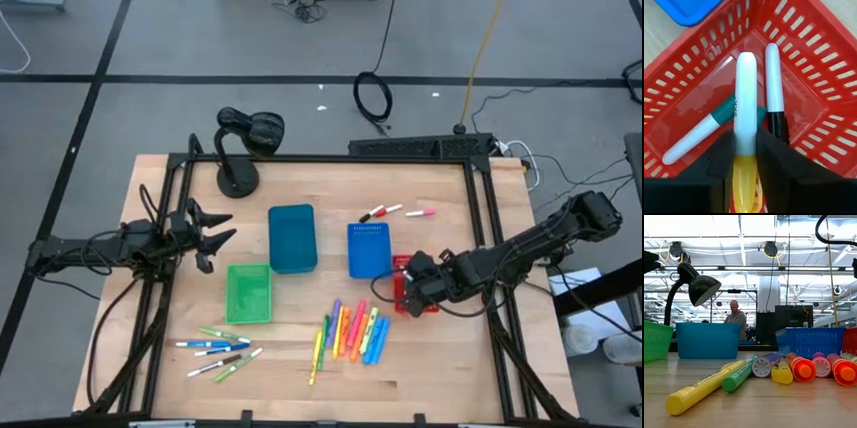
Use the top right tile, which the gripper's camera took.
**Gripper pointing at the red bin at (846, 107) with under 1.4 inches of offset from its axis? Reply YES or NO.**
NO

